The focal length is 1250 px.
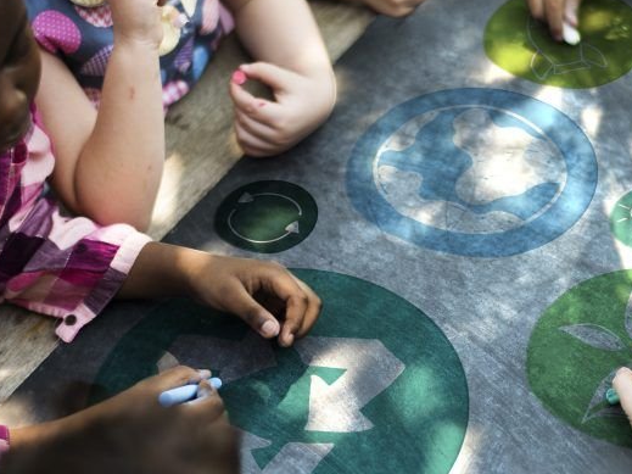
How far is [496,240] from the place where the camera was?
158cm

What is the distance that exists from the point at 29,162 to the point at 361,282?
1.39ft

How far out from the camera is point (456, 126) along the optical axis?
5.64 feet

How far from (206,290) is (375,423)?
260mm

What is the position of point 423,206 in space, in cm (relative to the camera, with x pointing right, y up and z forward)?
(14, 4, 163)

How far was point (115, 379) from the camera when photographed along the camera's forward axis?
4.88 ft

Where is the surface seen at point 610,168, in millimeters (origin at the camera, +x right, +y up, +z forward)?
(391, 91, 1645)

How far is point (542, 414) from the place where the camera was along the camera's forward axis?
4.61 feet

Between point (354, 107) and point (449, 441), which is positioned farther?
point (354, 107)

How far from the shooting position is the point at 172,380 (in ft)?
4.59

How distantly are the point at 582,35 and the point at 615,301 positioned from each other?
497 millimetres

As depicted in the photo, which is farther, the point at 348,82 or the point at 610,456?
the point at 348,82

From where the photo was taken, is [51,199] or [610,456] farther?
[51,199]

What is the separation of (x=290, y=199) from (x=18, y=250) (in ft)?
1.14

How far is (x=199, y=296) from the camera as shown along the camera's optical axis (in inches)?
59.9

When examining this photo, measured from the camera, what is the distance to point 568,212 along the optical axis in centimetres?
160

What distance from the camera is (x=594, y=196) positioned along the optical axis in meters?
1.61

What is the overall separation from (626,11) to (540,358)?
656mm

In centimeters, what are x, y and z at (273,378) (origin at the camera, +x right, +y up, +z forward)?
(-5, -17, 148)

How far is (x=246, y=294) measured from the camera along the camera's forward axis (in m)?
1.47

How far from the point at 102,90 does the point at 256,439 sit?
0.48m
